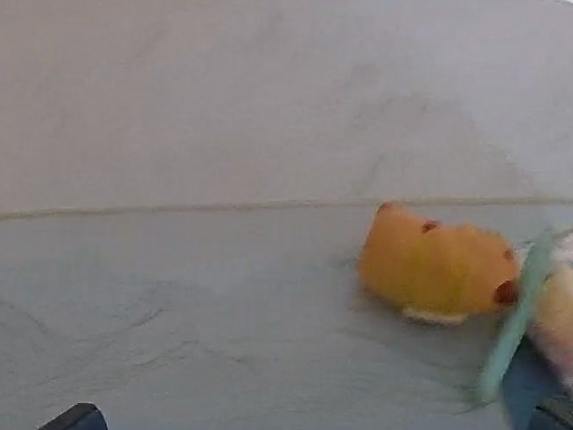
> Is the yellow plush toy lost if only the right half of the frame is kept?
no
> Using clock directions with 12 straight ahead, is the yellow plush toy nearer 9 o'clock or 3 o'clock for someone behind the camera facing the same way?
3 o'clock
